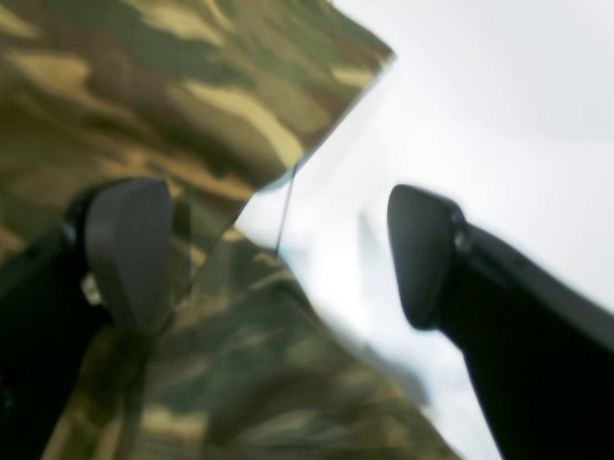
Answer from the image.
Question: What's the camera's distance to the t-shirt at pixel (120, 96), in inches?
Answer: 6.0

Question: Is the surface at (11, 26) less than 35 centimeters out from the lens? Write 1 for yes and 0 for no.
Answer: 1

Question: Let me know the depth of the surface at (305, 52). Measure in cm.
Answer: 16.9

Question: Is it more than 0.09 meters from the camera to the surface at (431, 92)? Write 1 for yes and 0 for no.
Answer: 1

